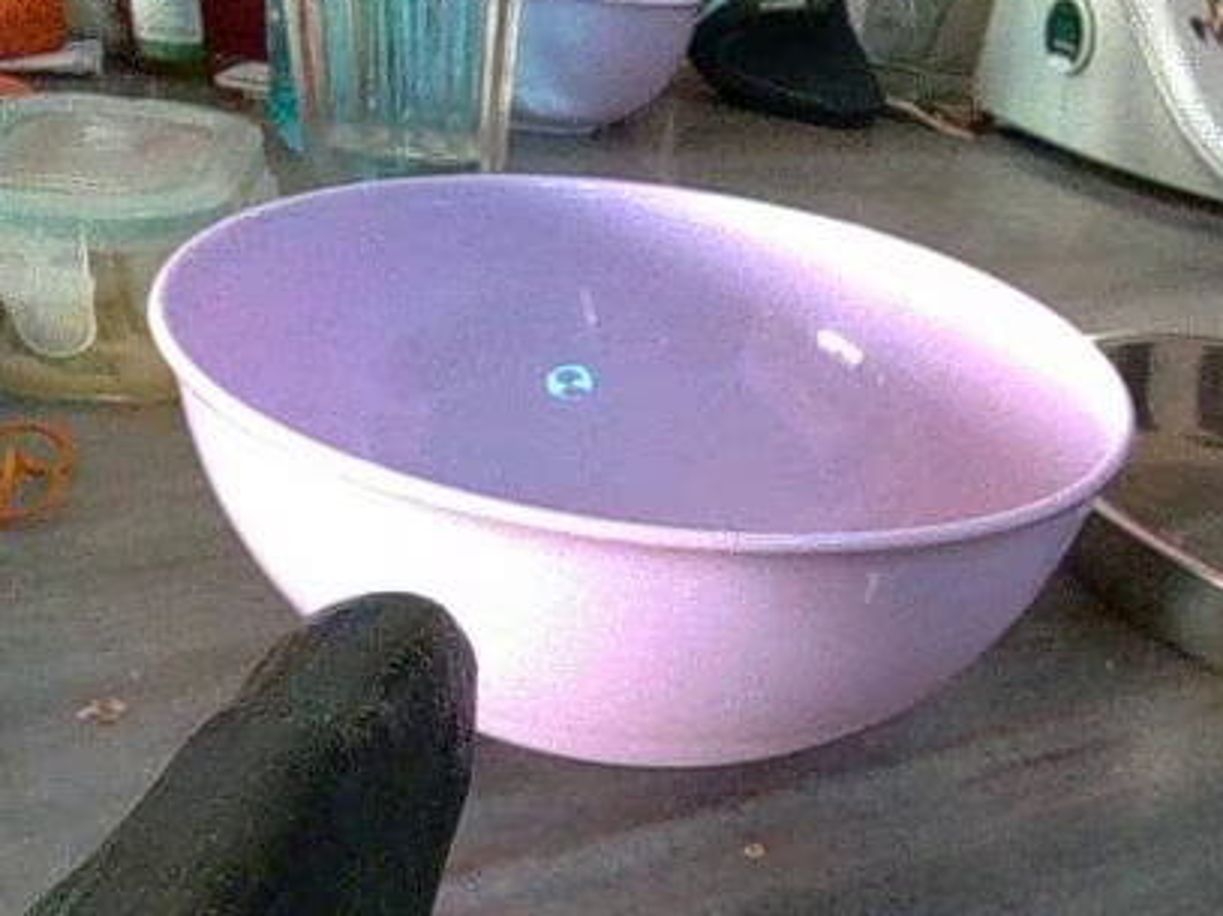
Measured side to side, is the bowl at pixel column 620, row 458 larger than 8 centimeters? yes
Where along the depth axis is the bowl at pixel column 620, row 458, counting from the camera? 24.3 centimeters
